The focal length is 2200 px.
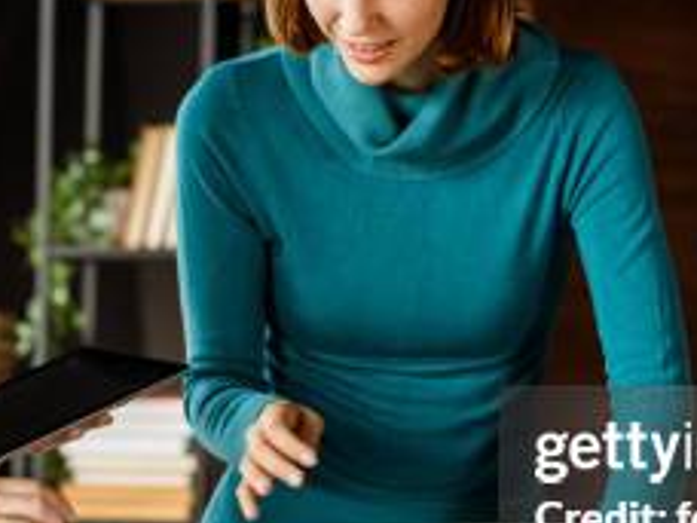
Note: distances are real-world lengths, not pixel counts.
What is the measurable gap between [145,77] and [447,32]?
4109mm

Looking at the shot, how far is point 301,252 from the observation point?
1.71 meters

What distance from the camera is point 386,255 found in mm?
1702

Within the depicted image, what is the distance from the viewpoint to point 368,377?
172cm

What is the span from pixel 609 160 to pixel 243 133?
0.29m

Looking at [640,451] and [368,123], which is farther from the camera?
[368,123]

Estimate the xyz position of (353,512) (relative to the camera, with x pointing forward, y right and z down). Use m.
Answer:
(1.70, 0.00, 0.19)

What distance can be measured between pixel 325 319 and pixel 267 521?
0.53 feet

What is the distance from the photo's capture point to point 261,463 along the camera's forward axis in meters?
1.49

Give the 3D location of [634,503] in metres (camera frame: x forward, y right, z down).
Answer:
(1.32, 0.17, 0.15)

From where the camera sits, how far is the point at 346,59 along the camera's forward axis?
1705 mm

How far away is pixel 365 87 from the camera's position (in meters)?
1.71

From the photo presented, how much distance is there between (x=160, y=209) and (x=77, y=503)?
657 mm

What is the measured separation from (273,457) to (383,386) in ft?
0.81

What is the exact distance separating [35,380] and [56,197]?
135 inches

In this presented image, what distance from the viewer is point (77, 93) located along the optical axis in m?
5.76

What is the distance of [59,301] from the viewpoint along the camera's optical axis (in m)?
4.81

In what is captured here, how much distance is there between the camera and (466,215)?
5.59 feet

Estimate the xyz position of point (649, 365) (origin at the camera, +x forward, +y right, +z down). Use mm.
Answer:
(1691, 232, 80)

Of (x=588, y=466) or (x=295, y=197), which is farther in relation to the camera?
(x=295, y=197)

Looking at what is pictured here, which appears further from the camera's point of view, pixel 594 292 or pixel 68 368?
pixel 594 292
